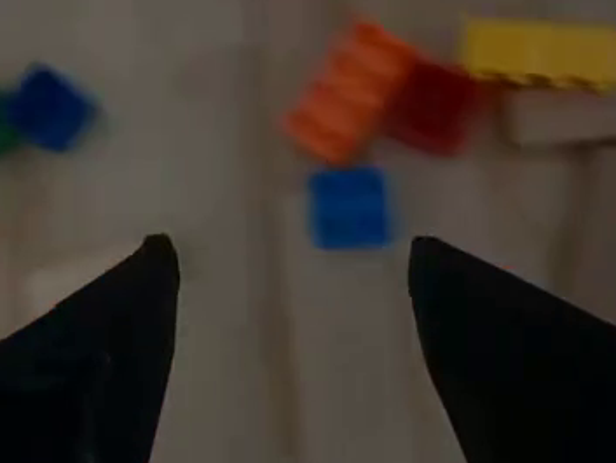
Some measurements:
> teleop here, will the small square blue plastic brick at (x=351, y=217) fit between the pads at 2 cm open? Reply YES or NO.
NO
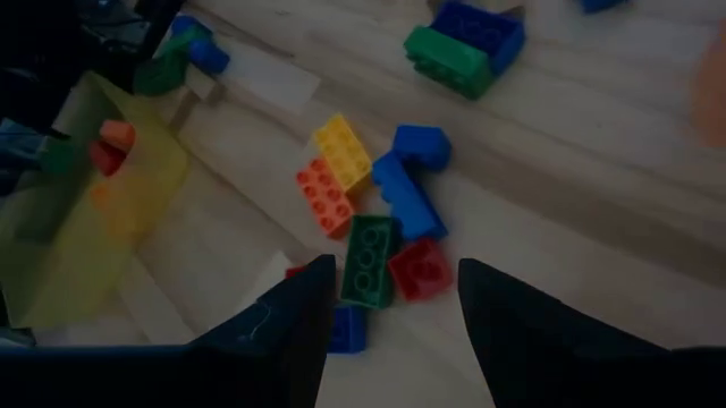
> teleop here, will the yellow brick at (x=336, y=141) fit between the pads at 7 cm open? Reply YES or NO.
YES
